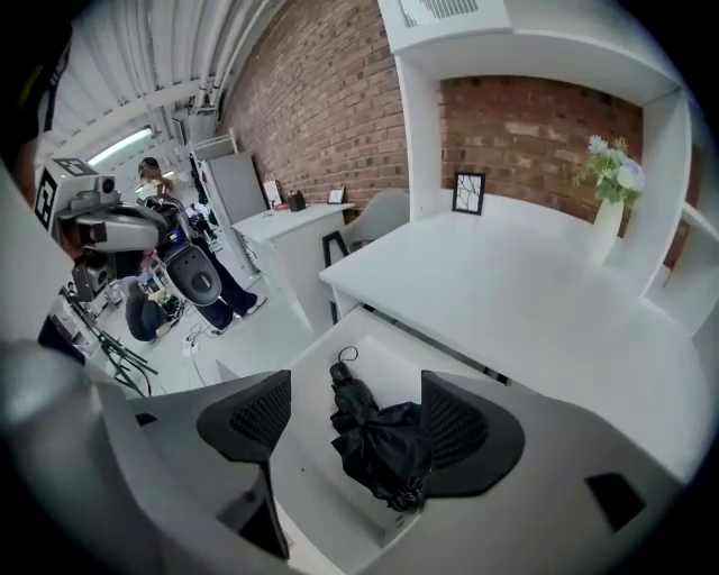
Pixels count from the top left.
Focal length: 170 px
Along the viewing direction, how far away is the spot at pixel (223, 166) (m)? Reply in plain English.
The camera sees the spot at pixel (223, 166) at a depth of 1.300 m.
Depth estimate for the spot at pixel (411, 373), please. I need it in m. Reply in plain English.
The camera sees the spot at pixel (411, 373) at a depth of 0.345 m.
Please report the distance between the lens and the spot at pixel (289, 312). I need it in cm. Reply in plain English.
The distance between the lens and the spot at pixel (289, 312) is 138.1 cm.
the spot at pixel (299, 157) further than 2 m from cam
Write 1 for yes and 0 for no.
0
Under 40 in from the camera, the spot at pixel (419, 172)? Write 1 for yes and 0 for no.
1
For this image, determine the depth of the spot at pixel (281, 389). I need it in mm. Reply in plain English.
Measured from the camera, the spot at pixel (281, 389) is 74 mm away.
